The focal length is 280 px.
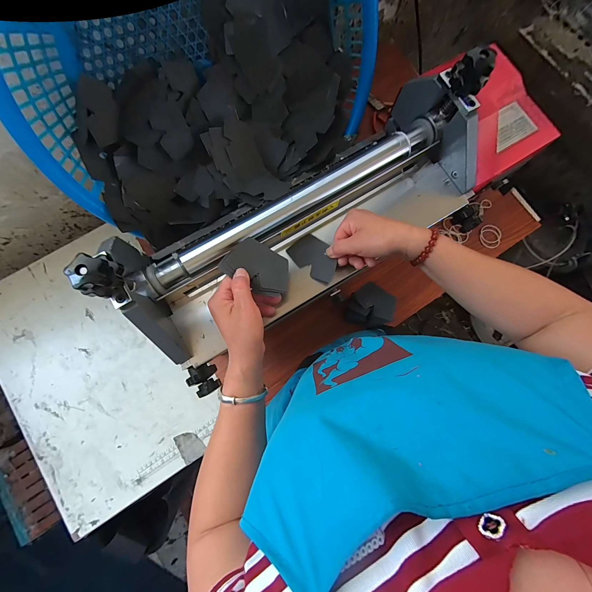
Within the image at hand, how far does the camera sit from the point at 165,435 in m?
0.56

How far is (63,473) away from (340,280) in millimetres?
648

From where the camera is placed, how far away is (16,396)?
55.7 centimetres

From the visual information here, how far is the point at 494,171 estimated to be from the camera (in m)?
0.47

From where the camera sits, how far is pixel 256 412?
0.33m

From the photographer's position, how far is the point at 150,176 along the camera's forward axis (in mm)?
494

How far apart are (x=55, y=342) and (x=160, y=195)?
0.38m

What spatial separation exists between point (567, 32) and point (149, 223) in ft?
3.44

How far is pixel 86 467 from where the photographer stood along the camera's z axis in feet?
1.78

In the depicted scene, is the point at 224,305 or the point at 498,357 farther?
the point at 224,305

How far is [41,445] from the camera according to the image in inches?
21.43

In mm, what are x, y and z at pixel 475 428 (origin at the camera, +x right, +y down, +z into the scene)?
(115, 84, 177)

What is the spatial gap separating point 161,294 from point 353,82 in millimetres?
515

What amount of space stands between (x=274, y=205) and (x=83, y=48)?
0.35 m

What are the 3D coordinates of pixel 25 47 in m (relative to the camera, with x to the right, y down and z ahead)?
(-0.324, -0.298, 0.332)

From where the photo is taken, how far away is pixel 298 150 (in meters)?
0.55

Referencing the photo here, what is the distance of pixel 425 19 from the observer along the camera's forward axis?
2.606 feet

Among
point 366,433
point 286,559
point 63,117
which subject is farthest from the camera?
point 63,117

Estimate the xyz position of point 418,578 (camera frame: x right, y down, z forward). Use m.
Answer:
(0.060, 0.138, 0.135)

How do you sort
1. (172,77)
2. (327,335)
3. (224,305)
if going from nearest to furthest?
(224,305)
(172,77)
(327,335)

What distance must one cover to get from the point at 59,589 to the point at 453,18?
7.017 feet

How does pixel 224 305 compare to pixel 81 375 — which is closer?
pixel 224 305
